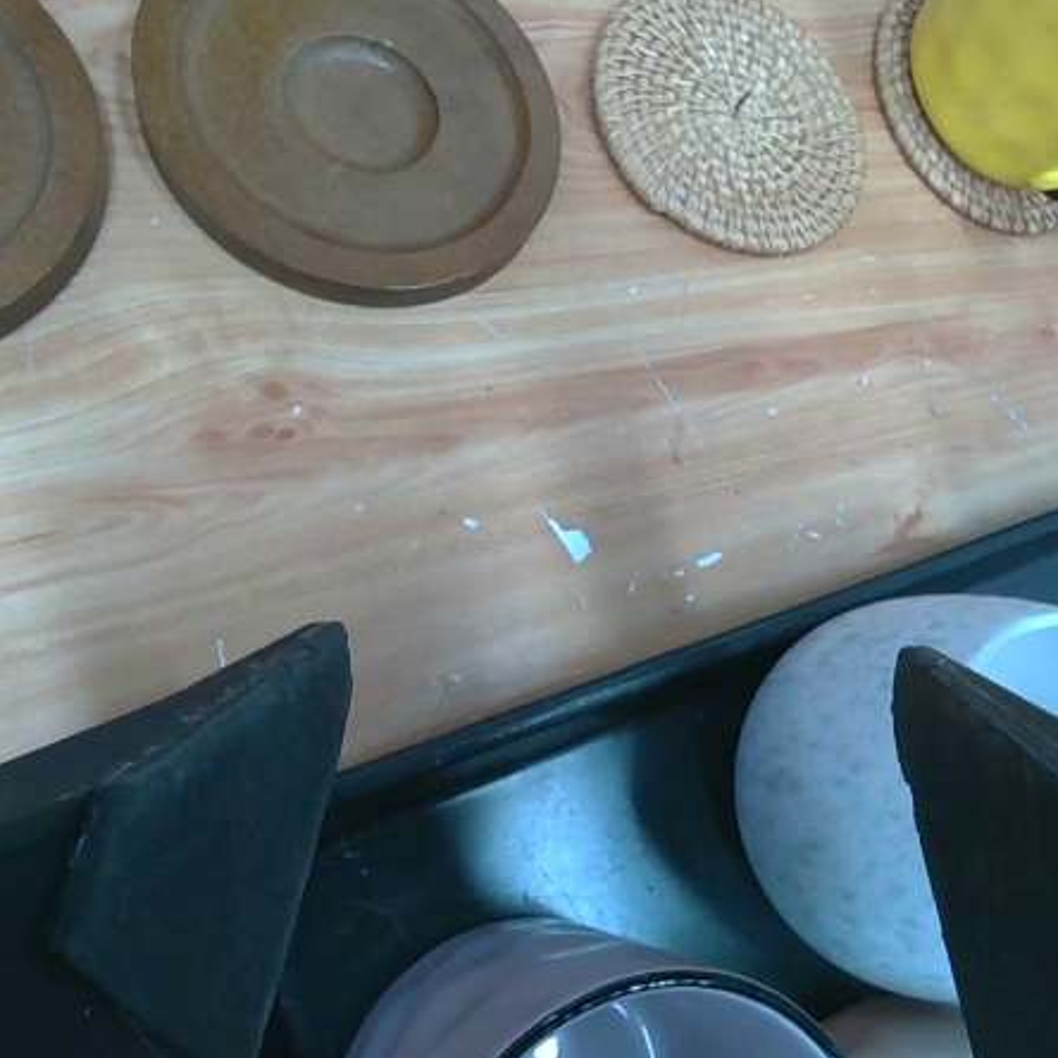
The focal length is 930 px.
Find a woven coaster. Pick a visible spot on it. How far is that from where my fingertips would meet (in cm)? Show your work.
Where the fingertips would meet: at (617, 658), depth ~ 14.9 cm
Woven coaster: at (727, 117), depth ~ 29.7 cm
Forward = object depth - fingertip depth = 29.7 - 14.9 = 14.8 cm
Right of the fingertips ~ 3.5 cm
Down from the fingertips ~ -15.5 cm
Total distance = sqrt(forward**2 + right**2 + down**2) = sqrt(14.8**2 + 3.5**2 + (-15.5)**2) = 21.7 cm
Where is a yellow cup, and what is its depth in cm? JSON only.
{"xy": [1044, 63], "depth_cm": 28.8}
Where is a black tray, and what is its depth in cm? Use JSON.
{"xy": [584, 806], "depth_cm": 23.5}
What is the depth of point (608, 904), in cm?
23.3
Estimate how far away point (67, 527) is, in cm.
20.4
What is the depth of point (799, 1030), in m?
0.154
